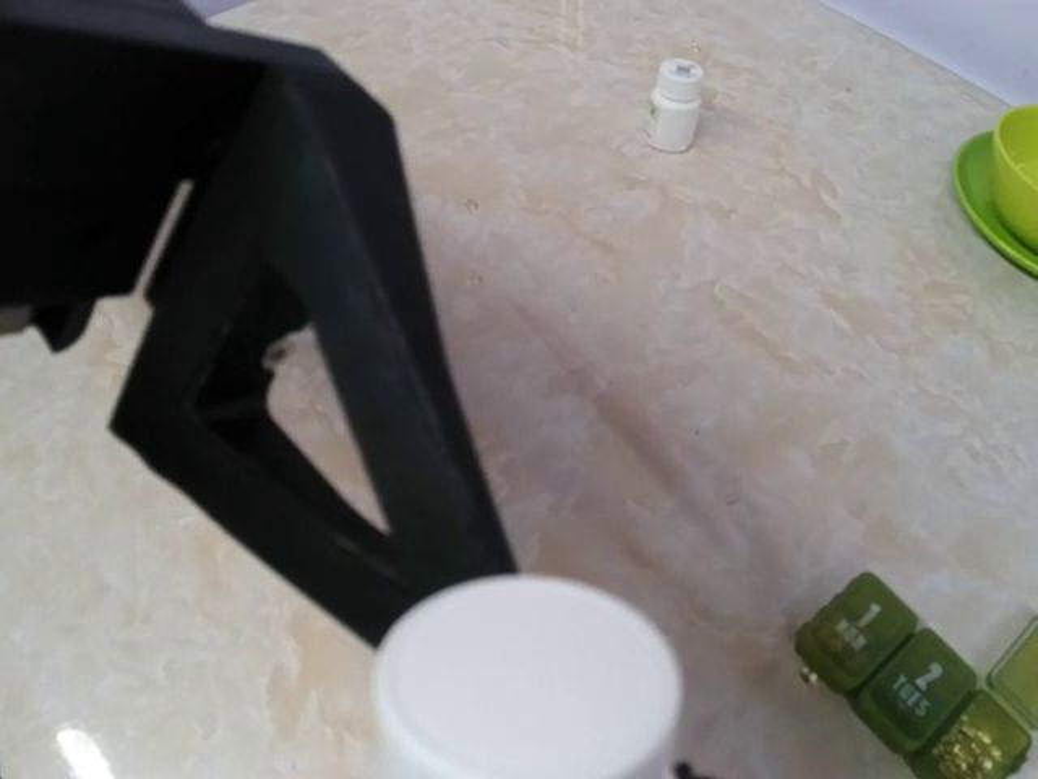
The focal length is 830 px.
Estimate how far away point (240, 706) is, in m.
0.28
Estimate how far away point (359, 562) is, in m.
0.10
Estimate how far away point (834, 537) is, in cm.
32.3
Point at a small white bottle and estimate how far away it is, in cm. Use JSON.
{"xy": [678, 81], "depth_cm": 44.7}
